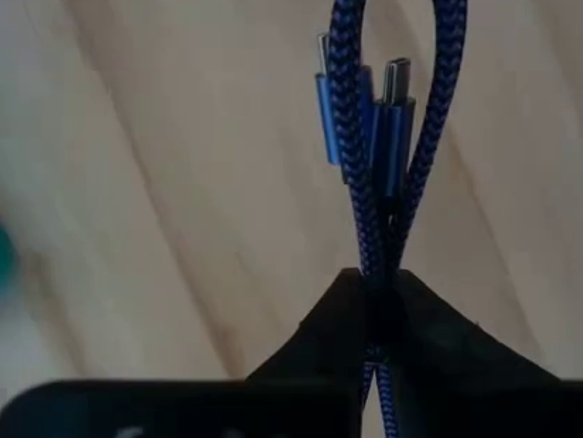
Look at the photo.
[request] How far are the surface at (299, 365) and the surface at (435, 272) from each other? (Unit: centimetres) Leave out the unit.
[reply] 14.1
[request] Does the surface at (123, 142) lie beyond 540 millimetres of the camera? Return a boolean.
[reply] false
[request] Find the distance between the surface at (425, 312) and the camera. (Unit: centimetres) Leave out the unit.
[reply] 8.0
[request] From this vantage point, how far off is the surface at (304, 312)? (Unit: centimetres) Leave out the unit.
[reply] 20.9
